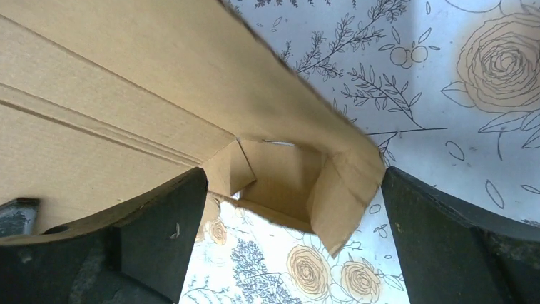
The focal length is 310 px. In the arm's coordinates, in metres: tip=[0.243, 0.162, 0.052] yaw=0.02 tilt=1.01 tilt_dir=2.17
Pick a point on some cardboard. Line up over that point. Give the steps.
Cardboard: pixel (144, 91)
Spot straight below the gripper: (342, 162)
Gap right in the picture ≈ -0.098 m
Gap up in the picture ≈ 0.042 m
Picture right, in the arm's axes = (cos(yaw), sin(yaw)) = (cos(0.02), sin(0.02)) = (1.000, 0.020)
Picture up, in the arm's axes = (-sin(yaw), cos(yaw)) = (-0.020, 1.000)
Move = gap right * picture right + gap up * picture up = -0.098 * (1.000, 0.020) + 0.042 * (-0.020, 1.000) = (-0.099, 0.040) m
New position = tip + move = (0.243, 0.162) + (-0.099, 0.040) = (0.144, 0.202) m
Distance to move = sqrt((-0.099)^2 + 0.040^2) = 0.107 m
Already lined up (within 0.02 m)? 0.107 >= 0.02, so no
